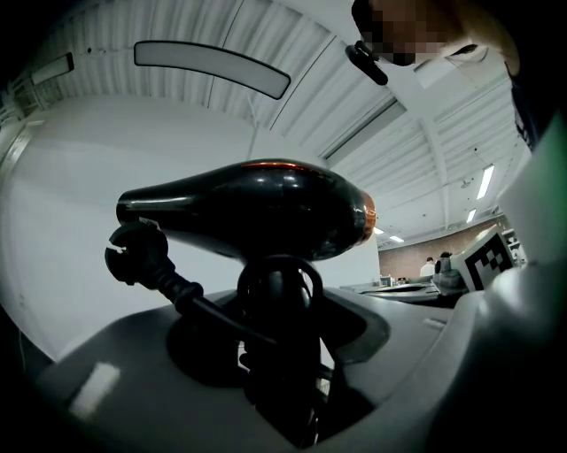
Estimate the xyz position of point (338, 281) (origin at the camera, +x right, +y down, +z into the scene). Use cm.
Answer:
(50.2, 51.4, 111.0)

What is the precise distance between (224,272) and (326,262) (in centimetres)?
81.6

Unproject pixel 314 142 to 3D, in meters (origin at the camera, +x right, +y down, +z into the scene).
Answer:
(0.371, -1.018, 1.449)

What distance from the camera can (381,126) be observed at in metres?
1.04

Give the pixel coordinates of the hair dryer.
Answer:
(257,208)

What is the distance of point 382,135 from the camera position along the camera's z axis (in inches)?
45.26

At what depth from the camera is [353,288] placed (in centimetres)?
111.8

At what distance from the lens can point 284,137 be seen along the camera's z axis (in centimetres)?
137.9

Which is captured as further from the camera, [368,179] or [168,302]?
[368,179]

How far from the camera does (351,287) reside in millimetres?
1114

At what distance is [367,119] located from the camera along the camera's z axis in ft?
3.57

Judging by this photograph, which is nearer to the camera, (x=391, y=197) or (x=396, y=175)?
(x=396, y=175)

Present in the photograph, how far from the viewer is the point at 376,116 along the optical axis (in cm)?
102.2

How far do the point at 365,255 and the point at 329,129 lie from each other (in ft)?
5.08

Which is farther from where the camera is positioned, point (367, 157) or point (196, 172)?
point (367, 157)

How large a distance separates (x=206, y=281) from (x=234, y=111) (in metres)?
1.54

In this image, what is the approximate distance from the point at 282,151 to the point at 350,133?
2.814 ft

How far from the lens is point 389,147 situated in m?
1.27
